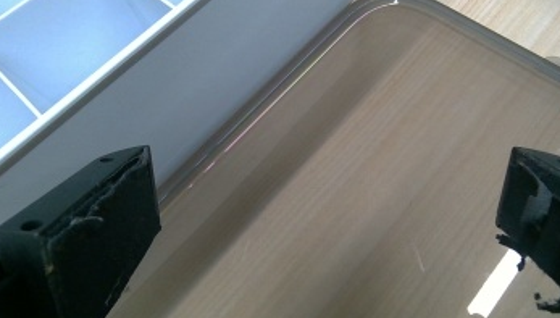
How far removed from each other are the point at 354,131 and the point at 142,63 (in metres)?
0.098

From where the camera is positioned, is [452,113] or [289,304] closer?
[289,304]

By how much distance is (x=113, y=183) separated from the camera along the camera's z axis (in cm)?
7.6

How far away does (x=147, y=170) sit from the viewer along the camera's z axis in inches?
3.37

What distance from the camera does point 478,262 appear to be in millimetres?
137

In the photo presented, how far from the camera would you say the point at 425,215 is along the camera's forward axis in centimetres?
14.7

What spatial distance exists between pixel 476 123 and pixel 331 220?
8.4cm

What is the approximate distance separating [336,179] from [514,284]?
0.083 meters

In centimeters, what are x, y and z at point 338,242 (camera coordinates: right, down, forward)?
(2.5, 3.6, 14.8)

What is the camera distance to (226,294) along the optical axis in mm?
147

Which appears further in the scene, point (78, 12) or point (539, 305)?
point (78, 12)

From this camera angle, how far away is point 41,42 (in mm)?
160

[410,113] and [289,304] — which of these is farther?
[410,113]

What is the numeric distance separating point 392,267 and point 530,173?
78 millimetres

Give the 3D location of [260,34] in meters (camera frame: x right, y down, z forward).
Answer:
(-0.008, -0.052, 0.146)

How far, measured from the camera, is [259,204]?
160 millimetres

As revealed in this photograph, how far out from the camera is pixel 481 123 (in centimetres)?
16.0

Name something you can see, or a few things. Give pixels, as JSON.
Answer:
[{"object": "clear lid", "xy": [381, 134]}]
